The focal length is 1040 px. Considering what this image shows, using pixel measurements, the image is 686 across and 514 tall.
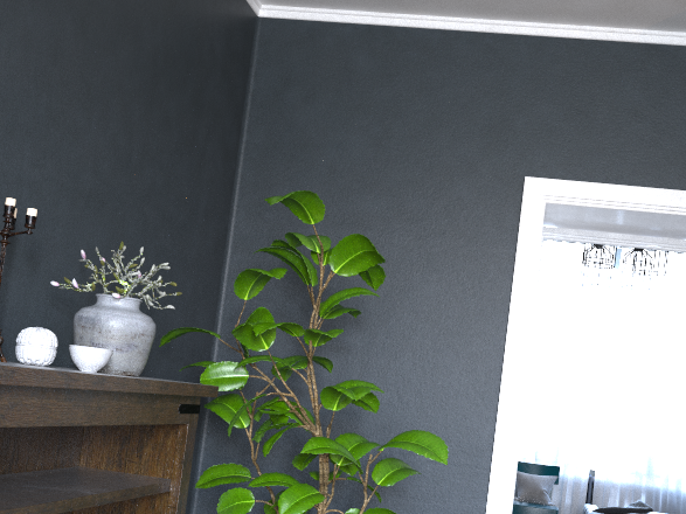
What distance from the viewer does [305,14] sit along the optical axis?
16.6ft

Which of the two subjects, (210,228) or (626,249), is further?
(626,249)

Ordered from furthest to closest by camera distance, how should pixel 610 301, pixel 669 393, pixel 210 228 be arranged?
pixel 610 301
pixel 669 393
pixel 210 228

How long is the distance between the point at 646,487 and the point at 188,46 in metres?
6.17

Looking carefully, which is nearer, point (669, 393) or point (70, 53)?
point (70, 53)

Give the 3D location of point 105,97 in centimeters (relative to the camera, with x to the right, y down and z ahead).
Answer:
(-79, -53, 355)

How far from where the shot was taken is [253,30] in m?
5.06

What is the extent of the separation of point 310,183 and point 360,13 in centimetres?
84

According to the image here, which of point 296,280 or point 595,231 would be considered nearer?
point 296,280

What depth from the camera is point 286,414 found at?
372cm

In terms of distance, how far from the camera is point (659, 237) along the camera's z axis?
18.0ft

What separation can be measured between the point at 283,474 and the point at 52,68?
1.59 meters

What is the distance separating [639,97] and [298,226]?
65.9 inches

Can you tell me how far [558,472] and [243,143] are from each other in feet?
16.5

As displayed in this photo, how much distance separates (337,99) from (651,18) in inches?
57.9

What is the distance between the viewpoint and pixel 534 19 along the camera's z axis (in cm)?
480

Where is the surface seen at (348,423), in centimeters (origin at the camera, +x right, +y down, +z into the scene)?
(3, 77, 474)

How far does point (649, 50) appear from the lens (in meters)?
4.74

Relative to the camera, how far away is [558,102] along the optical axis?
4786 mm

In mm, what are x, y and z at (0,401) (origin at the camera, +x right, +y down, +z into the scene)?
(-721, 305, 2199)

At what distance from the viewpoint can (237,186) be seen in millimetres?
5007

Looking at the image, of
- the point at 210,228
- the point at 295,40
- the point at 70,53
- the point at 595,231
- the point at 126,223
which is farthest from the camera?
the point at 595,231

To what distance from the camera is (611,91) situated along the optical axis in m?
4.75
